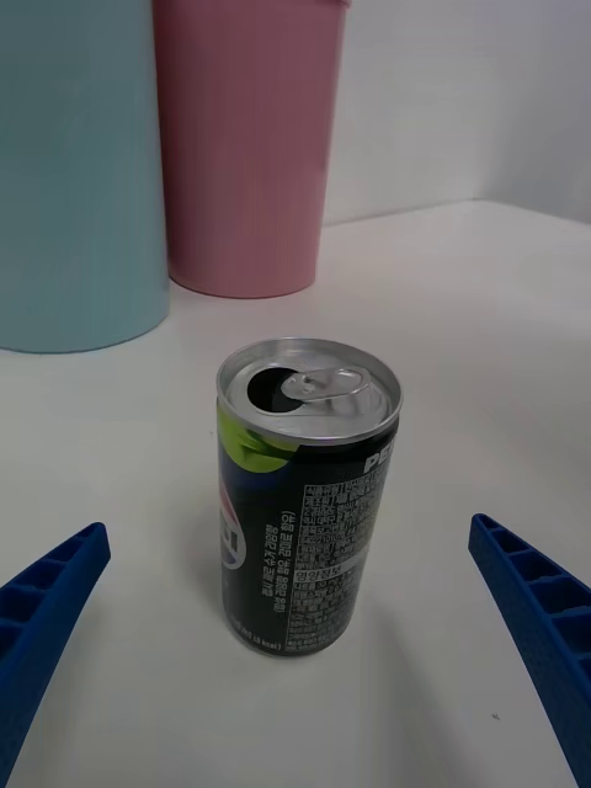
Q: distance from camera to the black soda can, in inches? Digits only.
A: 4.7
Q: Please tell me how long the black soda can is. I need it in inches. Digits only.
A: 4.3
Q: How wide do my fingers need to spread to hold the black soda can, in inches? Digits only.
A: 1.8
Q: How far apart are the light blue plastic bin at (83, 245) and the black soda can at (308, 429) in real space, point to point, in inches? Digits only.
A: 10.1
